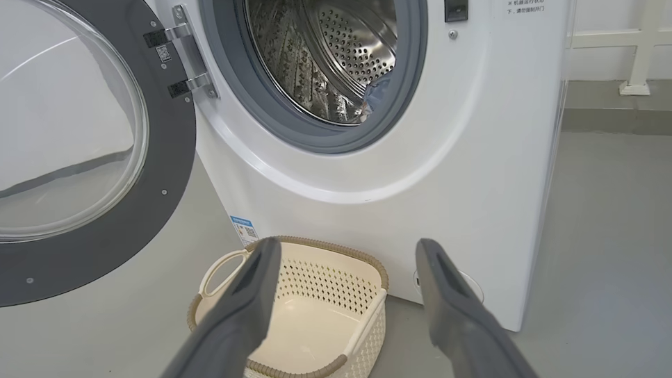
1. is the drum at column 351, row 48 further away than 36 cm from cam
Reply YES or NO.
YES.
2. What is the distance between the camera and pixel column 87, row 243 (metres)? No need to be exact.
0.45 m.
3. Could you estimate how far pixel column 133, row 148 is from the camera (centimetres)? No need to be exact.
46 cm.
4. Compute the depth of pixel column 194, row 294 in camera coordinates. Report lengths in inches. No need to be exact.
28 in.
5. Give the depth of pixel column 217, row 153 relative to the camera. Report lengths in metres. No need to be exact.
0.60 m.
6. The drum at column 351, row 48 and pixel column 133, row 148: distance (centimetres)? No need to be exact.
45 cm.
